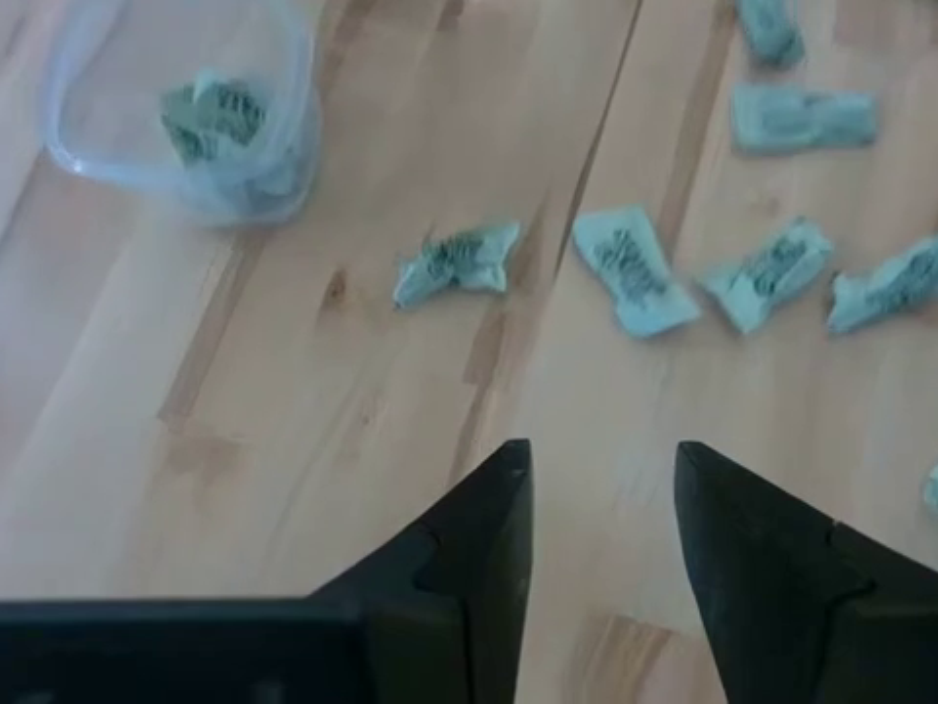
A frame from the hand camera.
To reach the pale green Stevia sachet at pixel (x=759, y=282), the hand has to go right.
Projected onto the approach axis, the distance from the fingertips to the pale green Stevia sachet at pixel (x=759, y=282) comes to 144 millimeters.
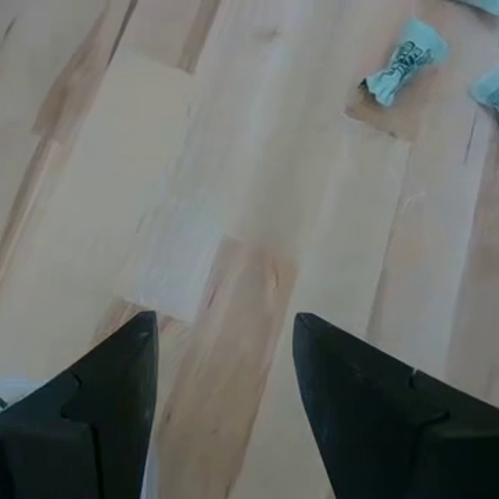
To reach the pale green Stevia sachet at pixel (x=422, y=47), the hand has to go right.
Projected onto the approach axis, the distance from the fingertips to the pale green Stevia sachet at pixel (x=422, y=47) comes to 184 millimeters.
